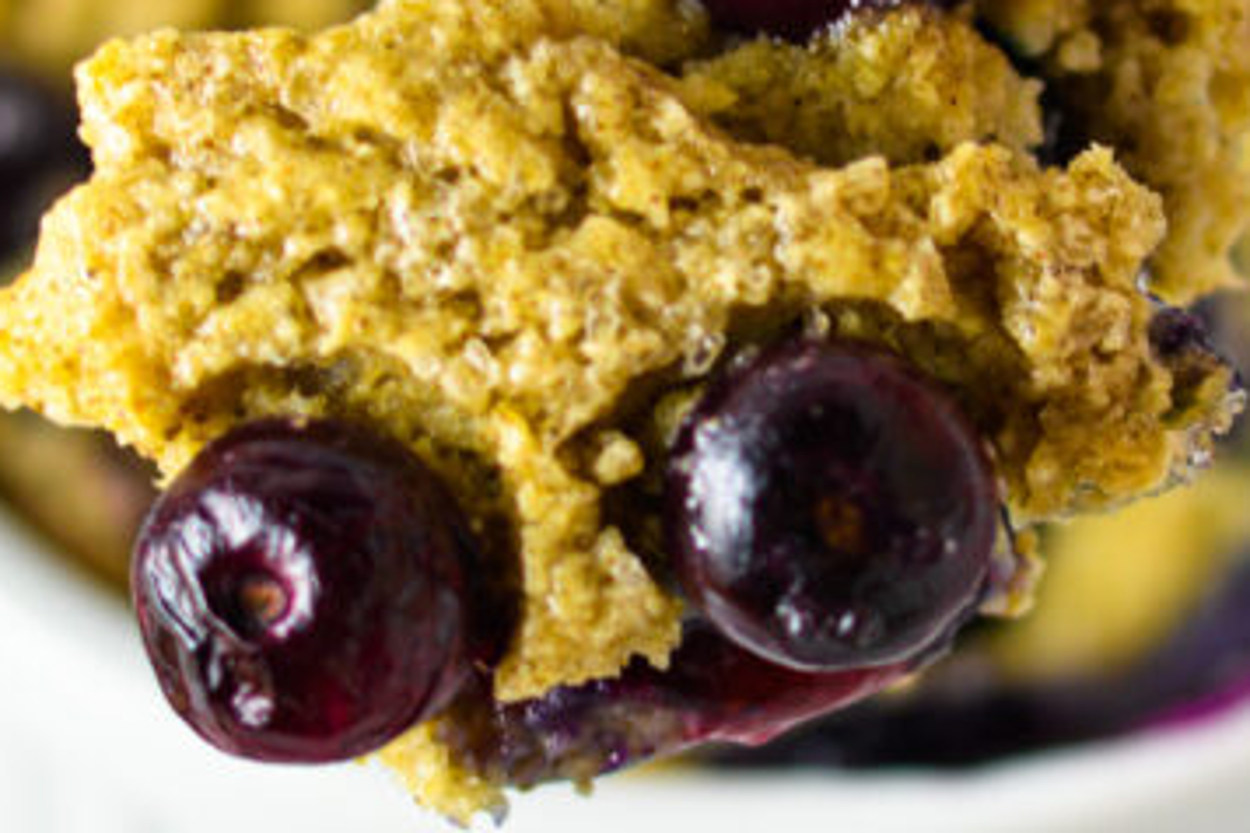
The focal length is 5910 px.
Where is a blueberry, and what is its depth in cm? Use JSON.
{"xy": [670, 708], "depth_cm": 20.1}
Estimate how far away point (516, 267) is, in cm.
20.1
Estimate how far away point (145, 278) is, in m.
0.198
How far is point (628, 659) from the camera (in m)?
0.199
